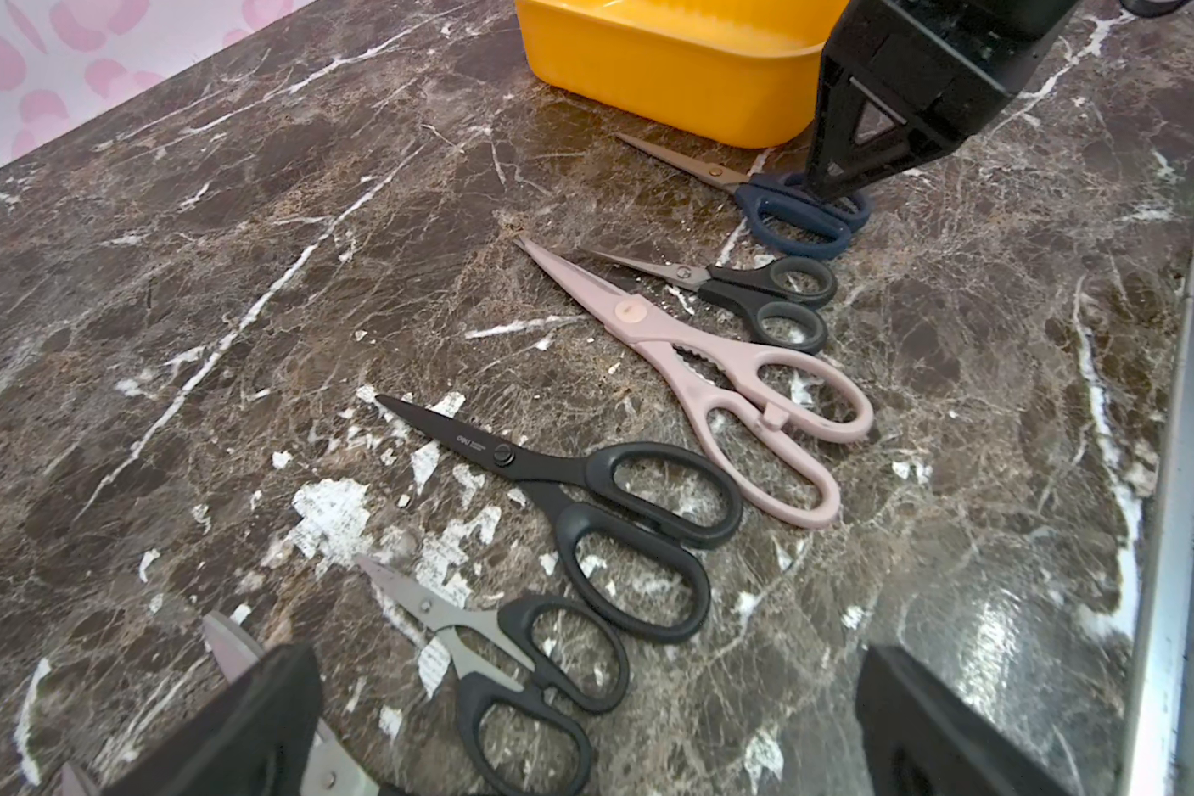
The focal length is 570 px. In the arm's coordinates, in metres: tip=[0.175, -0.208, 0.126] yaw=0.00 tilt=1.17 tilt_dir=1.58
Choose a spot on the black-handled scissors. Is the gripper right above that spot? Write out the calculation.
Black-handled scissors: at (759, 294)
Where the gripper would land: (602, 766)
Gap right in the image: about 0.085 m
Gap up in the image: about 0.184 m
Image right, in the arm's axes = (cos(yaw), sin(yaw)) = (cos(0.00), sin(0.00)) = (1.000, 0.000)
Image up, in the arm's axes = (-sin(yaw), cos(yaw)) = (0.000, 1.000)
Move = gap right * image right + gap up * image up = 0.085 * (1.000, 0.000) + 0.184 * (0.000, 1.000) = (0.085, 0.184) m
Goal = tip + move = (0.175, -0.208) + (0.085, 0.184) = (0.260, -0.024) m
Length of the move = sqrt(0.085^2 + 0.184^2) = 0.203 m
Lined up (within 0.02 m)? 0.203 >= 0.02, so no
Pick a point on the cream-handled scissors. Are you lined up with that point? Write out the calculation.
Cream-handled scissors: at (629, 316)
Where the gripper would land: (602, 766)
Gap right in the image: about 0.018 m
Gap up in the image: about 0.174 m
Image right, in the arm's axes = (cos(yaw), sin(yaw)) = (cos(0.00), sin(0.00)) = (1.000, 0.000)
Image up, in the arm's axes = (-sin(yaw), cos(yaw)) = (0.000, 1.000)
Move = gap right * image right + gap up * image up = 0.018 * (1.000, 0.000) + 0.174 * (0.000, 1.000) = (0.018, 0.174) m
Goal = tip + move = (0.175, -0.208) + (0.018, 0.174) = (0.193, -0.034) m
Length of the move = sqrt(0.018^2 + 0.174^2) = 0.175 m
Lined up (within 0.02 m)? 0.175 >= 0.02, so no
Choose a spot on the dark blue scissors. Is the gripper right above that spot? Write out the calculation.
Dark blue scissors: at (770, 195)
Where the gripper would land: (602, 766)
Gap right in the image: about 0.105 m
Gap up in the image: about 0.255 m
Image right, in the arm's axes = (cos(yaw), sin(yaw)) = (cos(0.00), sin(0.00)) = (1.000, 0.000)
Image up, in the arm's axes = (-sin(yaw), cos(yaw)) = (0.000, 1.000)
Move = gap right * image right + gap up * image up = 0.105 * (1.000, 0.000) + 0.255 * (0.000, 1.000) = (0.105, 0.255) m
Goal = tip + move = (0.175, -0.208) + (0.105, 0.255) = (0.280, 0.047) m
Length of the move = sqrt(0.105^2 + 0.255^2) = 0.276 m
Lined up (within 0.02 m)? 0.276 >= 0.02, so no
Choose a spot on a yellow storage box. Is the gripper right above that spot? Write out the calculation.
Yellow storage box: at (685, 47)
Where the gripper would land: (602, 766)
Gap right in the image: about 0.059 m
Gap up in the image: about 0.319 m
Image right, in the arm's axes = (cos(yaw), sin(yaw)) = (cos(0.00), sin(0.00)) = (1.000, 0.000)
Image up, in the arm's axes = (-sin(yaw), cos(yaw)) = (0.000, 1.000)
Move = gap right * image right + gap up * image up = 0.059 * (1.000, 0.000) + 0.319 * (0.000, 1.000) = (0.059, 0.319) m
Goal = tip + move = (0.175, -0.208) + (0.059, 0.319) = (0.234, 0.111) m
Length of the move = sqrt(0.059^2 + 0.319^2) = 0.324 m
Lined up (within 0.02 m)? 0.324 >= 0.02, so no
